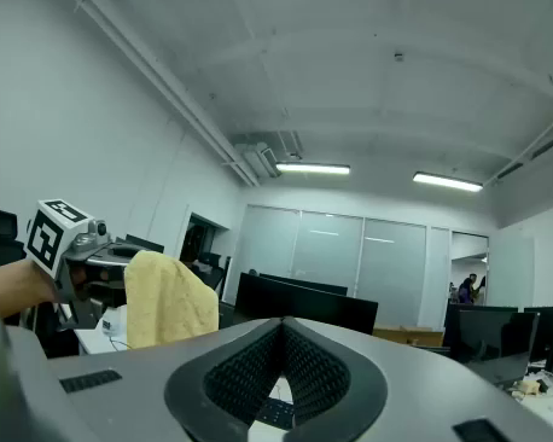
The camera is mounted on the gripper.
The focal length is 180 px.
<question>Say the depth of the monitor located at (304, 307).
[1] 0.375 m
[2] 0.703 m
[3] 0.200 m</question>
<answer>2</answer>
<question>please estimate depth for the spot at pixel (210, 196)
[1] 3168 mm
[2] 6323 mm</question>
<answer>1</answer>
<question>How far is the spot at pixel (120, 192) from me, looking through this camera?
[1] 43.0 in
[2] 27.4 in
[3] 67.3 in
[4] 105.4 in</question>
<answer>3</answer>
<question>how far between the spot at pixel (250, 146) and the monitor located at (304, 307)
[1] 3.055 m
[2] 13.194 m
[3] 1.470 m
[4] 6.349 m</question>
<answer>1</answer>
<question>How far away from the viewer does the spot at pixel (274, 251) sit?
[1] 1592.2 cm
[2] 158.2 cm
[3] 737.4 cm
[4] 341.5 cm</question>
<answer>4</answer>
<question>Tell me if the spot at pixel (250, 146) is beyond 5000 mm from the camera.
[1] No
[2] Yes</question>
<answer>1</answer>
